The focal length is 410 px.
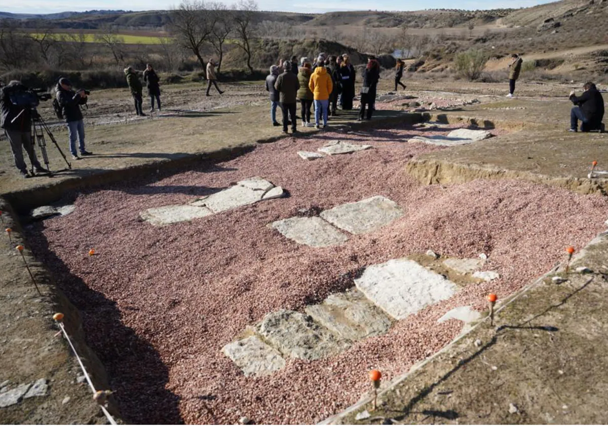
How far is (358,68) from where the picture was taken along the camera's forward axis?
28.5 metres

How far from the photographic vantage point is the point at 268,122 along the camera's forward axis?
11945 millimetres

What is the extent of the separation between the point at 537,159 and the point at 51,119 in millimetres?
13924

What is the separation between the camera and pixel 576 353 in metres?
2.59

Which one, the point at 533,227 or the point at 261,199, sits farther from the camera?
the point at 261,199

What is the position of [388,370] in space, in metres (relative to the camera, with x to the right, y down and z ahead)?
(0.59, 1.10, 2.88)

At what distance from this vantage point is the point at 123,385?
10.2 ft

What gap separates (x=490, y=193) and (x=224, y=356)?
13.6ft

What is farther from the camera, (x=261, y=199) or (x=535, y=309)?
(x=261, y=199)

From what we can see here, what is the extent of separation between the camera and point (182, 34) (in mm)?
29438

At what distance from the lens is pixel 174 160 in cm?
835

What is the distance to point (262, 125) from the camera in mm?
11547

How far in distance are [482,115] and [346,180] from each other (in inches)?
226

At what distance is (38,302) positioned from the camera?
142 inches

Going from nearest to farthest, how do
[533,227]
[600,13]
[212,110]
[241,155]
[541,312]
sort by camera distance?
1. [541,312]
2. [533,227]
3. [241,155]
4. [212,110]
5. [600,13]

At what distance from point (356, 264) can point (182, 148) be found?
5858mm

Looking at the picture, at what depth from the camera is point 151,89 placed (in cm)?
1345

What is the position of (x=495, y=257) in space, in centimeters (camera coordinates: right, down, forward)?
(203, 47, 438)

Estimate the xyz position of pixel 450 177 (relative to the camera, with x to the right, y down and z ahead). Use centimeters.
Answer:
(245, -59, 688)

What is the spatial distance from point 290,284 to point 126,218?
3312mm

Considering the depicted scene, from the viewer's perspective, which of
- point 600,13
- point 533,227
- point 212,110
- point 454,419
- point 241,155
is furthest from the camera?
point 600,13

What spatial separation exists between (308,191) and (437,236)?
9.02ft

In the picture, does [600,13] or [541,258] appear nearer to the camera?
[541,258]
